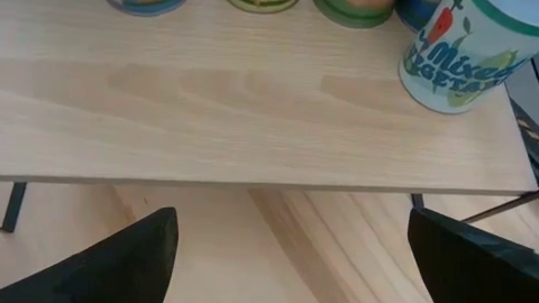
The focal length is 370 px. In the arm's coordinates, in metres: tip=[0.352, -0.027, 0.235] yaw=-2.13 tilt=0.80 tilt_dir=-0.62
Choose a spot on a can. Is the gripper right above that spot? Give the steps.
Can: pixel (486, 30)
Where the gripper would land: (257, 293)
Gap right in the picture ≈ 0.107 m
Gap up in the picture ≈ 0.110 m
Picture right, in the arm's axes = (cos(yaw), sin(yaw)) = (cos(-2.13), sin(-2.13)) = (-0.531, -0.848)
Picture up, in the arm's axes = (-sin(yaw), cos(yaw)) = (0.848, -0.531)
Move = gap right * picture right + gap up * picture up = 0.107 * (-0.531, -0.848) + 0.110 * (0.848, -0.531) = (0.036, -0.149) m
Target = tip + move = (0.352, -0.027) + (0.036, -0.149) = (0.388, -0.176) m
Distance to move = sqrt(0.036^2 + (-0.149)^2) = 0.153 m
Lined up (within 0.02 m)? 0.153 >= 0.02, so no
